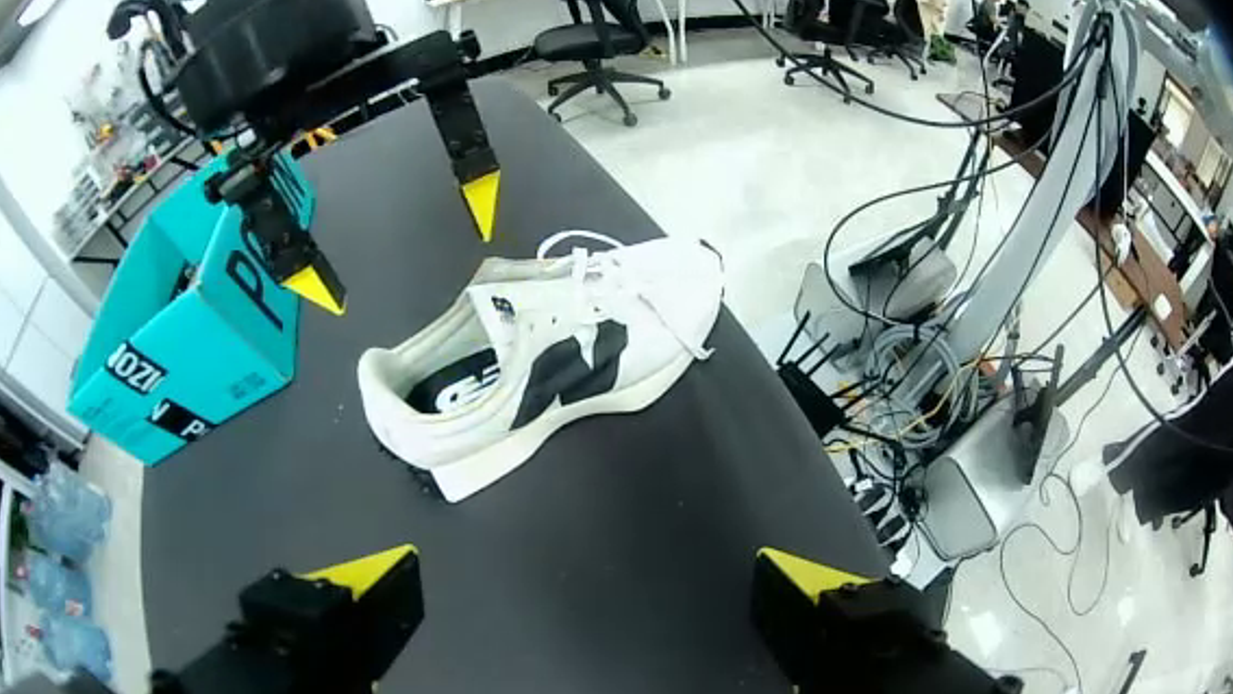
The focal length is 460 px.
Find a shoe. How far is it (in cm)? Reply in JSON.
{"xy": [525, 364], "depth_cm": 27.1}
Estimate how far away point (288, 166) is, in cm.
51.3
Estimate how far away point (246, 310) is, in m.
0.349
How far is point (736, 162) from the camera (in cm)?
169.9
